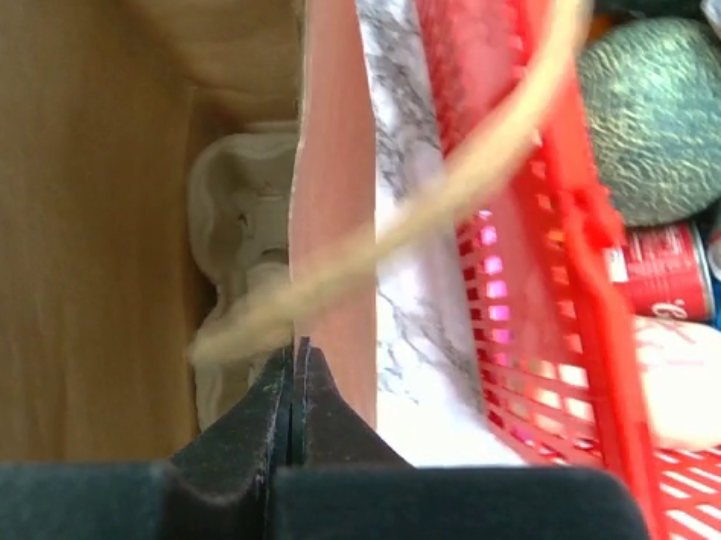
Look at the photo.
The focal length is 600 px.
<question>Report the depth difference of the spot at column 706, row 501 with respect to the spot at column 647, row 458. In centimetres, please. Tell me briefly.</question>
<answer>It's 8.1 cm farther away.</answer>
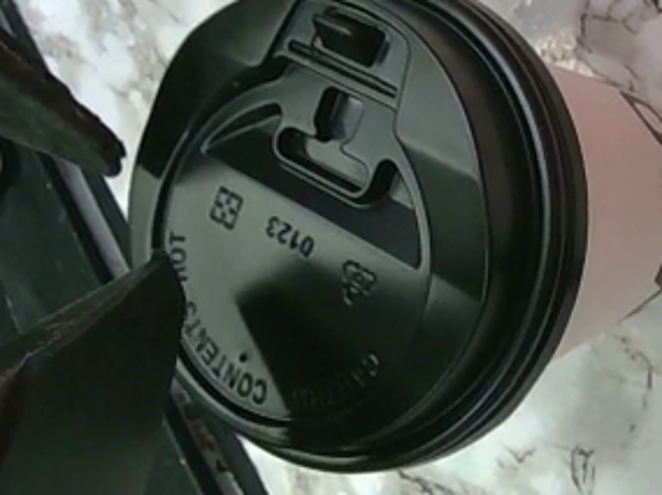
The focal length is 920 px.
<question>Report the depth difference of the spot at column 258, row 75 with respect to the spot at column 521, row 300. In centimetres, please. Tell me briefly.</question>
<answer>It's 2.2 cm farther away.</answer>
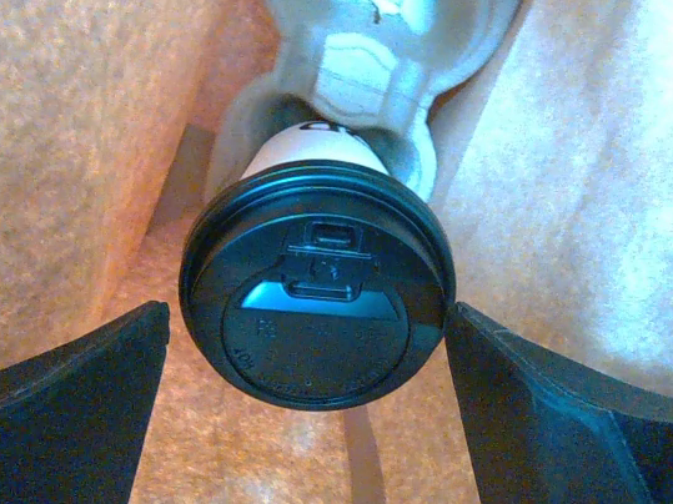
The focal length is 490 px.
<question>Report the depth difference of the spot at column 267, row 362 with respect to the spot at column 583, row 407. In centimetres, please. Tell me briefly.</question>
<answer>It's 7.3 cm farther away.</answer>
